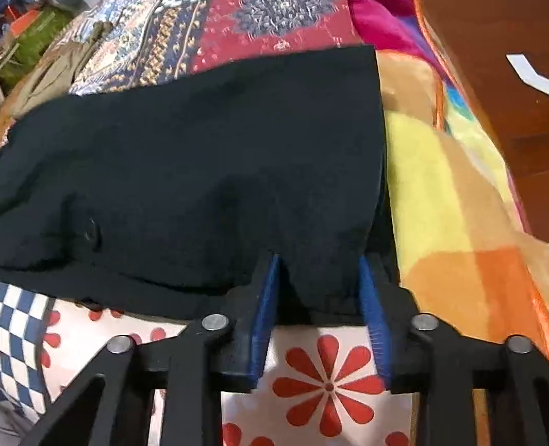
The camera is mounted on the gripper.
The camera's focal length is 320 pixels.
Need depth of pixel x=344, y=69 from the camera. Report lengths in cm. No need to be exact.
=> 19 cm
Is the bright fleece blanket at x=454, y=179 more distant from the camera than 9 cm?
=> Yep
Pixel x=377, y=255 and pixel x=285, y=10: which of them is farther from the lens?
=> Pixel x=285, y=10
Pixel x=435, y=250 is how far from the camera (cm)? No need to be exact.
=> 13 cm
